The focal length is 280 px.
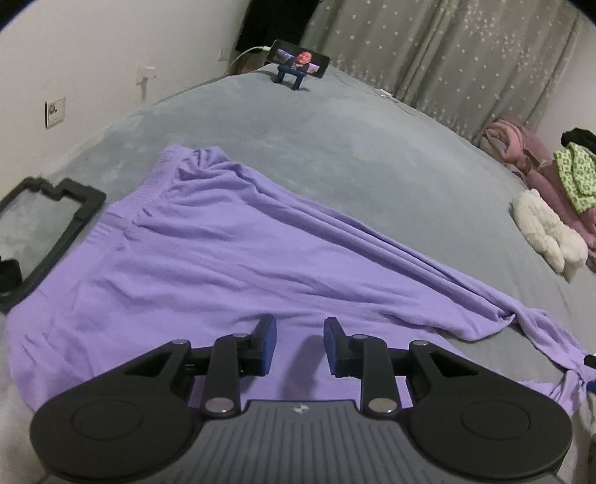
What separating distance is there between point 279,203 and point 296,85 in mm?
564

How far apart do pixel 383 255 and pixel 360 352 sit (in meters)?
0.150

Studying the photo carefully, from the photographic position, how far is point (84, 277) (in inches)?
5.04

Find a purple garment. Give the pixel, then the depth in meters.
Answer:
(209,256), 0.175 meters

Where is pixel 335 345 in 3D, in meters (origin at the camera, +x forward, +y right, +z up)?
(0.109, 0.014, -0.036)

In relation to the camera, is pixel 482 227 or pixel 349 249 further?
pixel 482 227

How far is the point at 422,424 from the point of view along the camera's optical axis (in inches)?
1.98

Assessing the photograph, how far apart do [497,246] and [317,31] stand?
2.140 meters

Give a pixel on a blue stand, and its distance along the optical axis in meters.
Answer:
[298,72], 0.611 meters

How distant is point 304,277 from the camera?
19.1 centimetres

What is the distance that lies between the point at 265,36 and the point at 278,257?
6.546 feet

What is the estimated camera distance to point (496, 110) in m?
1.746

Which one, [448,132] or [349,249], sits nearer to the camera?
[349,249]

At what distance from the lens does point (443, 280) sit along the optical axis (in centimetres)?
24.4

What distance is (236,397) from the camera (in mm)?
65

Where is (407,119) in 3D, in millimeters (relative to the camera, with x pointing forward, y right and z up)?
(845, 379, 493)

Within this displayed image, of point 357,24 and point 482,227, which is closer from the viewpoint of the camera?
point 482,227

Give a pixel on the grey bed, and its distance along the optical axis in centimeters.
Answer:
(335, 141), 41.0 centimeters

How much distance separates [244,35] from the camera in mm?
1495

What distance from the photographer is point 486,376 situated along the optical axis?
0.063 metres
